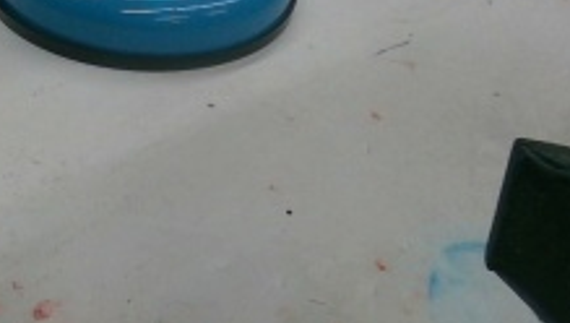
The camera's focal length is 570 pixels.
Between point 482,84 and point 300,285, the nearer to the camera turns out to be point 300,285.
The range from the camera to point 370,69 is 252 mm.
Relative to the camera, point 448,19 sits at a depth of 296 mm.
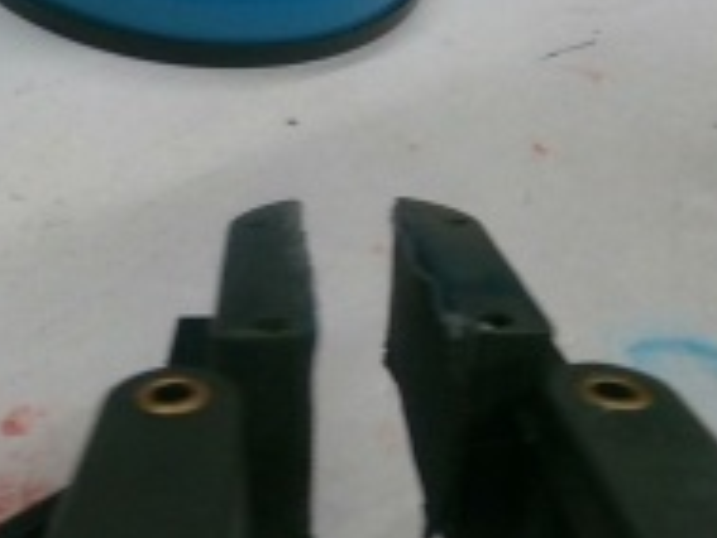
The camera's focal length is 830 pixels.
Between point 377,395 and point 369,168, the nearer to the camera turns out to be point 377,395.
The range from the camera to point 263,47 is 216 mm.
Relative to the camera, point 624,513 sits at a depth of 64 mm.
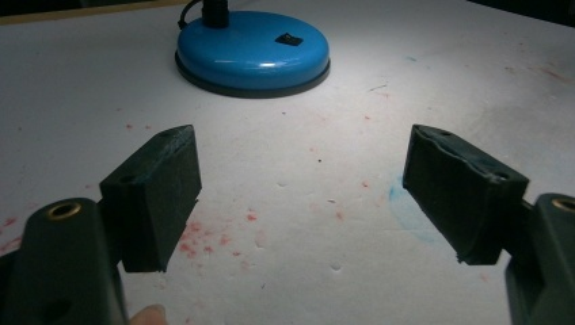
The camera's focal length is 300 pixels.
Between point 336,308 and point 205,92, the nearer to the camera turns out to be point 336,308.
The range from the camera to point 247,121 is 211 mm.
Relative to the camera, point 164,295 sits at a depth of 120 mm.
